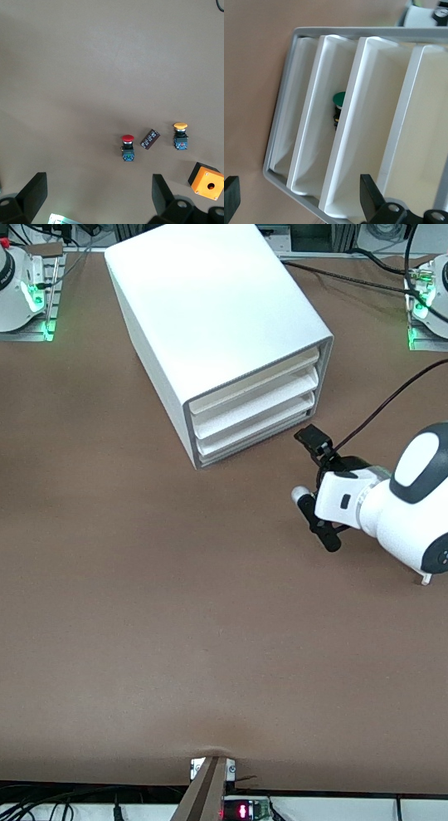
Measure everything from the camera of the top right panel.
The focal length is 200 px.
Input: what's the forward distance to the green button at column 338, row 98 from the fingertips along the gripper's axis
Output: Around 0.204 meters to go.
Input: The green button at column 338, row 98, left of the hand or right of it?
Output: Right, no doubt.
